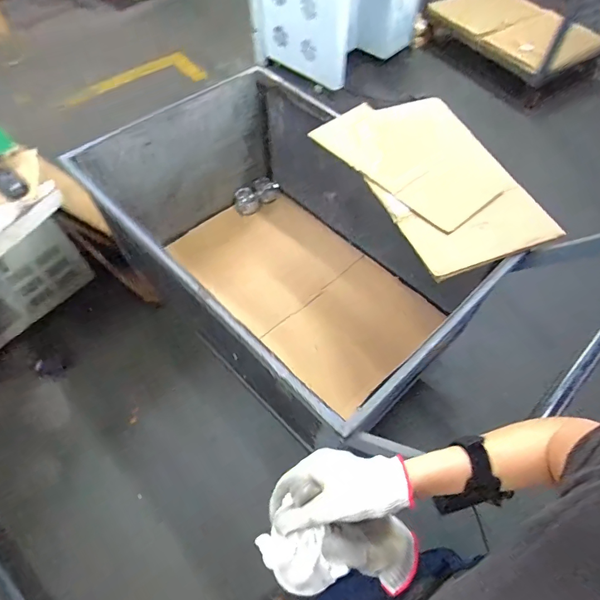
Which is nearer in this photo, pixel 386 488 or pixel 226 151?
pixel 386 488

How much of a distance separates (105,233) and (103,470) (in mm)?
855

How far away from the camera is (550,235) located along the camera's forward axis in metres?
1.052

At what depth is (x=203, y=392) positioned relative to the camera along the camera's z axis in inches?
60.97

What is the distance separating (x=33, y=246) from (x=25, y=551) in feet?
3.417

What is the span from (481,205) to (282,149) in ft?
2.704

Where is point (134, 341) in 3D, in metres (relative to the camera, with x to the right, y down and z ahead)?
(-0.629, 0.162, 1.567)

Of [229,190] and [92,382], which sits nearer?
[92,382]

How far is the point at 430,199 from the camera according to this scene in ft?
4.409

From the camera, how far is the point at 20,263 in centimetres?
154.2

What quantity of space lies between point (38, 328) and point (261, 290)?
0.902 meters

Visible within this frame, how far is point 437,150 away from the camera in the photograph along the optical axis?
1.271 metres

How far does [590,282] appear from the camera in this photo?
3.510 feet

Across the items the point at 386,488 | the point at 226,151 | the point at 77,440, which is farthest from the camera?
the point at 226,151

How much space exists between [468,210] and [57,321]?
5.315ft

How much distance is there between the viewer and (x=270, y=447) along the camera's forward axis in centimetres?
147.7

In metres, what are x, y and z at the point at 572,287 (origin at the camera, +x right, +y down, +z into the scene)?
(0.801, -0.036, 1.145)

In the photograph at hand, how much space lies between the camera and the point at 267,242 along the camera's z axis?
1770mm

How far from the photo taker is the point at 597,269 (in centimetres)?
102.5

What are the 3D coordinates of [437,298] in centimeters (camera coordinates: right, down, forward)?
(53.5, -0.2, 153.6)

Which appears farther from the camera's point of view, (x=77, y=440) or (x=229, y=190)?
(x=229, y=190)

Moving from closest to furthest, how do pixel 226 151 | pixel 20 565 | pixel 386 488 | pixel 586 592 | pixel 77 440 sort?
pixel 586 592, pixel 386 488, pixel 20 565, pixel 77 440, pixel 226 151

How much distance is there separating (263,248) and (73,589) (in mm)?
1389
